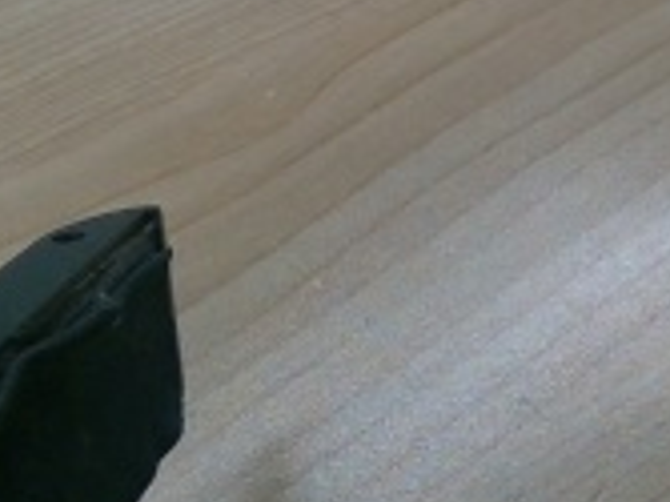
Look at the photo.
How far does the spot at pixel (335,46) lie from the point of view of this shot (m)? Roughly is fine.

Roughly 0.16 m

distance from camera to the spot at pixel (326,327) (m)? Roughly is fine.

Roughly 0.13 m

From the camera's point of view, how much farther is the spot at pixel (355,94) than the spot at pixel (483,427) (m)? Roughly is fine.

Roughly 0.03 m

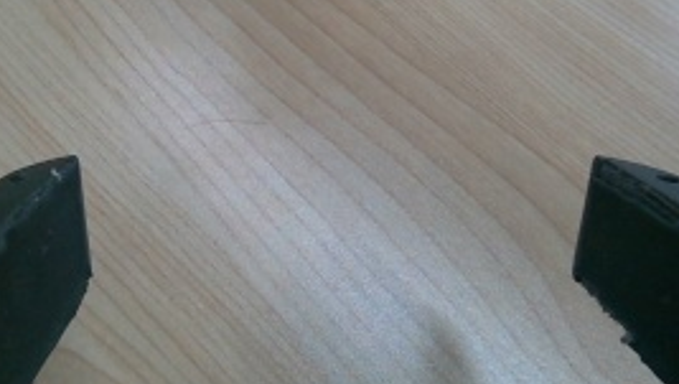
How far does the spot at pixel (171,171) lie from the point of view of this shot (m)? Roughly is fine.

Roughly 0.15 m

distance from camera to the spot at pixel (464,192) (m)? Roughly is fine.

Roughly 0.16 m

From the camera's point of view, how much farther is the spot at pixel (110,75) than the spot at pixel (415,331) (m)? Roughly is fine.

Roughly 0.02 m

